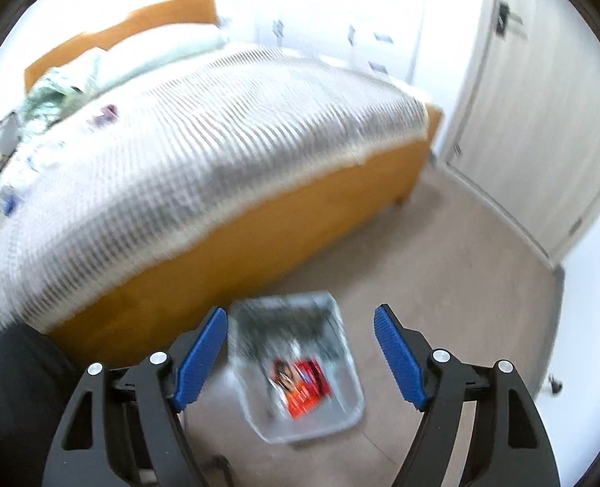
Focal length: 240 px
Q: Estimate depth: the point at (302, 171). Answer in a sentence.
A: From where the picture was taken, the point at (302, 171) is about 40.1 centimeters away.
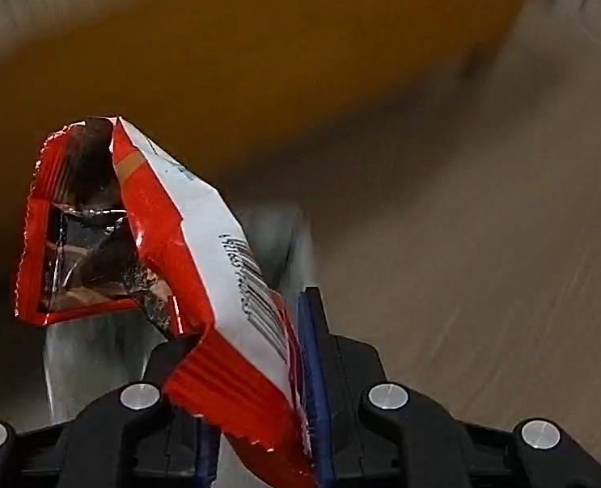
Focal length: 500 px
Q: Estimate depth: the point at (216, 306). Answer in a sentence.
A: From where the picture was taken, the point at (216, 306) is about 9.6 centimeters away.
